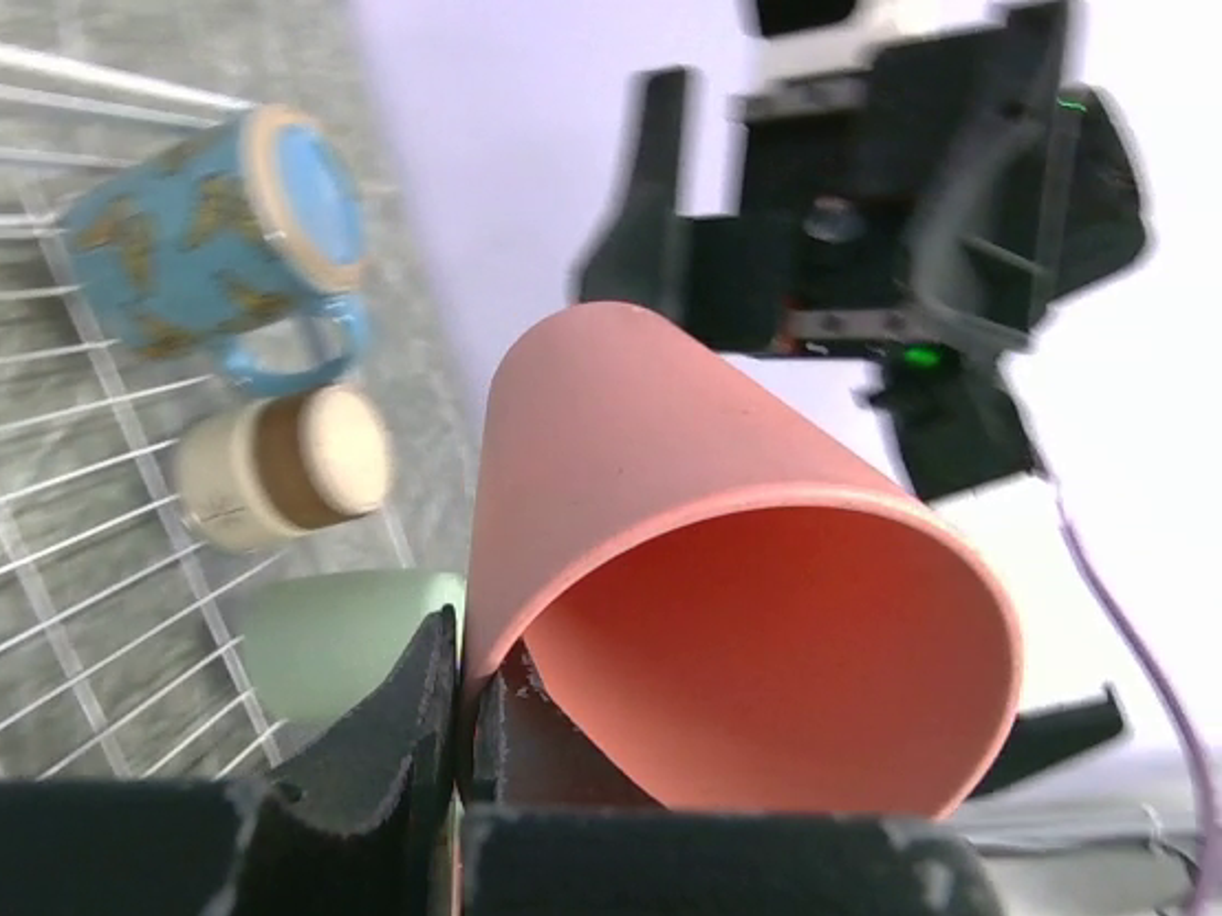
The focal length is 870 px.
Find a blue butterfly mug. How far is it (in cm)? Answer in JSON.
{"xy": [225, 236], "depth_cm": 35.7}
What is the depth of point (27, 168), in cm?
43.6
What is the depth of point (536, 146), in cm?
83.5
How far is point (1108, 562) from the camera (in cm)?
80.9
